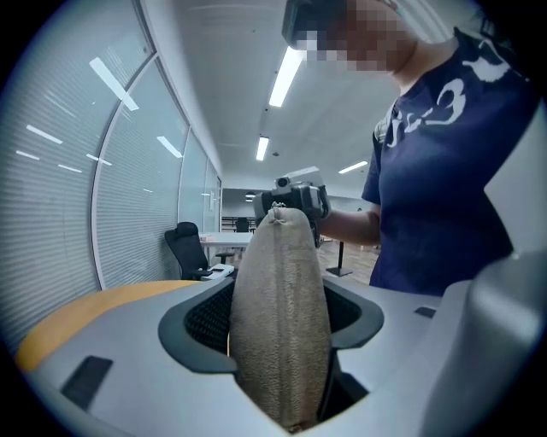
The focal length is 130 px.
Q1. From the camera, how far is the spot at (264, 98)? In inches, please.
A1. 82.3 in

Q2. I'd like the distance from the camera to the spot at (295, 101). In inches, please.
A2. 87.2 in

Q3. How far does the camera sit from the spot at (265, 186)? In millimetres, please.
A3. 4865 mm

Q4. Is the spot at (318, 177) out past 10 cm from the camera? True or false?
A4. true

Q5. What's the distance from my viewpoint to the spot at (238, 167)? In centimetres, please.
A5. 459.2 cm

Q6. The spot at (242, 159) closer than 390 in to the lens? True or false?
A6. true

